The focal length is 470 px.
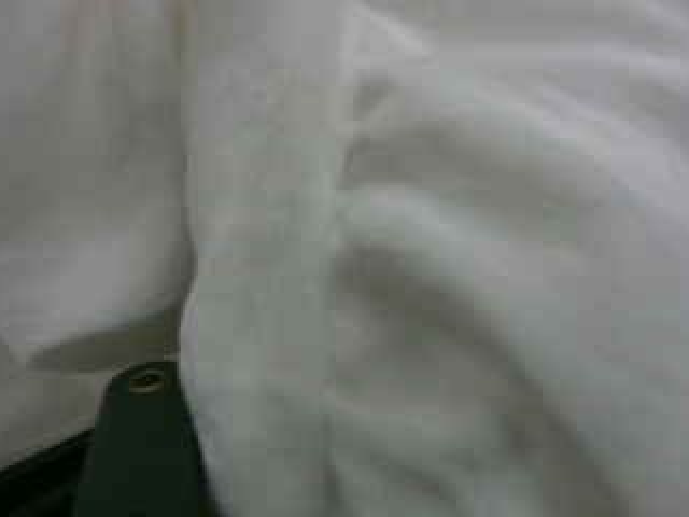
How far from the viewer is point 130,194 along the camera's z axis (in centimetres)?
12.6

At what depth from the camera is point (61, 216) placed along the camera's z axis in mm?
128

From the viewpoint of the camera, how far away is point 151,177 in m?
0.125

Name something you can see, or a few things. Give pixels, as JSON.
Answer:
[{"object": "cloth", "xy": [461, 268]}]

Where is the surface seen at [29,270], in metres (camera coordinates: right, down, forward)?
(-0.081, 0.003, 0.126)

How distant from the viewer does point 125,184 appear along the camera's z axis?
12.6cm

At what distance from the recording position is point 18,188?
130mm

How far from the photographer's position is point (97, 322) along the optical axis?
0.117 metres

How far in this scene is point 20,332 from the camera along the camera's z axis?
4.66 inches

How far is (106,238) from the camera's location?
12.5 centimetres

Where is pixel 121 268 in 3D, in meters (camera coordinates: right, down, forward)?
(-0.056, 0.002, 0.121)
